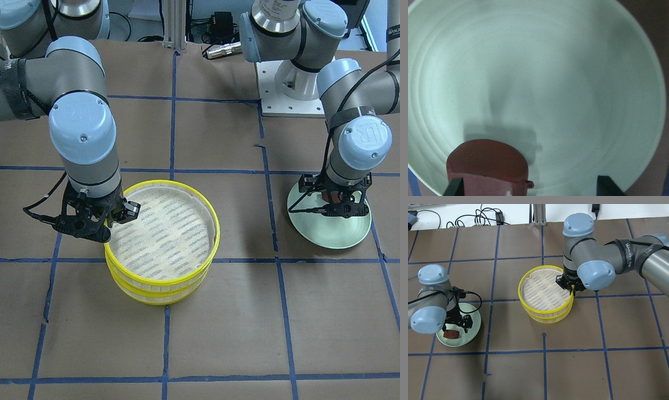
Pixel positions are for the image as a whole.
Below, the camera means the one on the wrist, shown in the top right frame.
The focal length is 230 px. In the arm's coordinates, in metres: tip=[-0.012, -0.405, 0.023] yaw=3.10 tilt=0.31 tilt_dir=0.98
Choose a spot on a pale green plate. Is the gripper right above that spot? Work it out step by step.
Pale green plate: at (550, 56)
Where the gripper would land: (529, 180)
Offset right in the image ≈ 0.011 m
Offset up in the image ≈ 0.084 m
Image right, in the arm's axes = (cos(yaw), sin(yaw)) = (cos(3.10), sin(3.10)) = (-0.999, 0.042)
Image up, in the arm's axes = (-sin(yaw), cos(yaw)) = (-0.042, -0.999)
Move = offset right × image right + offset up × image up = 0.011 × (-0.999, 0.042) + 0.084 × (-0.042, -0.999) = (-0.015, -0.083) m
Target = tip + move = (-0.012, -0.405) + (-0.015, -0.083) = (-0.027, -0.488) m
Distance to move = √((-0.015)² + (-0.083)²) = 0.084 m
Lined up (within 0.02 m)? 0.084 ≥ 0.02, so no
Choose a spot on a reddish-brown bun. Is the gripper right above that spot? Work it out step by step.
Reddish-brown bun: at (487, 170)
Where the gripper would land: (529, 180)
Offset right in the image ≈ -0.028 m
Offset up in the image ≈ 0.010 m
Image right, in the arm's axes = (cos(yaw), sin(yaw)) = (cos(3.10), sin(3.10)) = (-0.999, 0.042)
Image up, in the arm's axes = (-sin(yaw), cos(yaw)) = (-0.042, -0.999)
Move = offset right × image right + offset up × image up = -0.028 × (-0.999, 0.042) + 0.010 × (-0.042, -0.999) = (0.028, -0.011) m
Target = tip + move = (-0.012, -0.405) + (0.028, -0.011) = (0.016, -0.416) m
Distance to move = √(0.028² + (-0.011)²) = 0.030 m
Lined up (within 0.02 m)? 0.030 ≥ 0.02, so no
